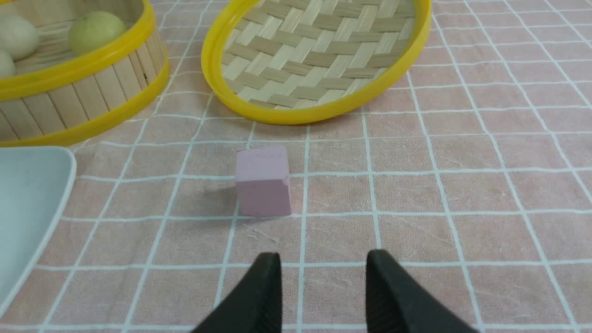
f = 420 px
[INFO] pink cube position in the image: (263, 182)
